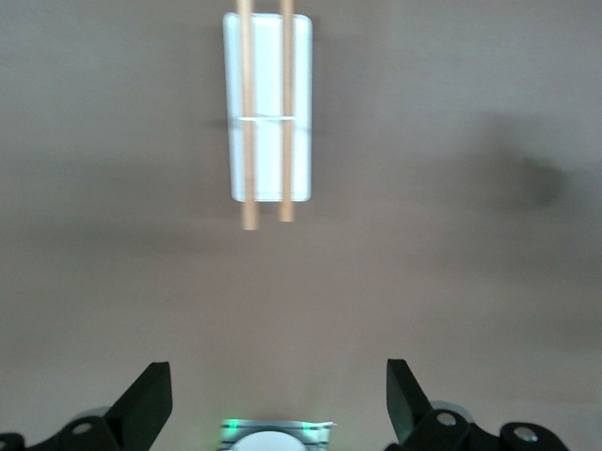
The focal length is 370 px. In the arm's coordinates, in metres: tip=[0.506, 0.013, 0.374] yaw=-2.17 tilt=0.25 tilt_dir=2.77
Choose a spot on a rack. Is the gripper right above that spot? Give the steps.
Rack: pixel (268, 109)
Going straight down, the gripper lands at: (280, 206)
Error right in the picture ≈ -0.011 m
Error up in the picture ≈ 0.107 m
Picture right, in the arm's axes = (cos(yaw), sin(yaw)) = (cos(-2.17), sin(-2.17)) = (-0.564, -0.826)
Picture up, in the arm's axes = (-sin(yaw), cos(yaw)) = (0.826, -0.564)
Move = error right × picture right + error up × picture up = -0.011 × (-0.564, -0.826) + 0.107 × (0.826, -0.564) = (0.095, -0.051) m
Target = tip + move = (0.506, 0.013) + (0.095, -0.051) = (0.601, -0.038) m
Distance to move = √(0.095² + (-0.051)²) = 0.108 m
Lined up (within 0.02 m)? 0.108 ≥ 0.02, so no
